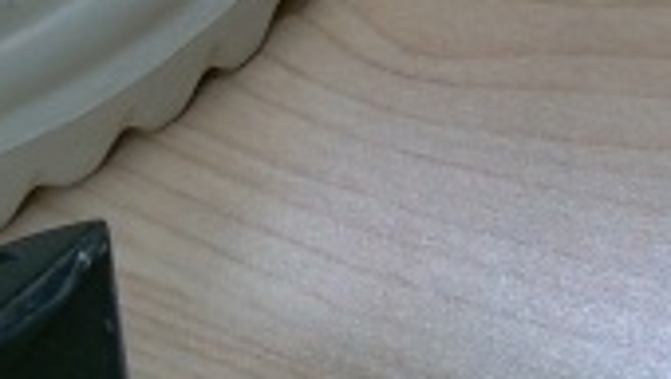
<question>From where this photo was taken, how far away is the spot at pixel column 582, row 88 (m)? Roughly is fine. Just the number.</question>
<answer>0.12</answer>
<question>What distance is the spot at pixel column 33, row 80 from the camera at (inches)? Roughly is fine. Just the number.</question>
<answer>5</answer>
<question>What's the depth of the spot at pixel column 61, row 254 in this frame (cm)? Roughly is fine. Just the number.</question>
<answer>8</answer>
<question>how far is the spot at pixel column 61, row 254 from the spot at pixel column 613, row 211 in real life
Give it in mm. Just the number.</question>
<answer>70</answer>
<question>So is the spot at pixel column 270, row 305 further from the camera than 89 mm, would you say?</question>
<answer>yes</answer>
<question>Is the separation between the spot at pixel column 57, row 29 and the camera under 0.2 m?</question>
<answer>yes</answer>
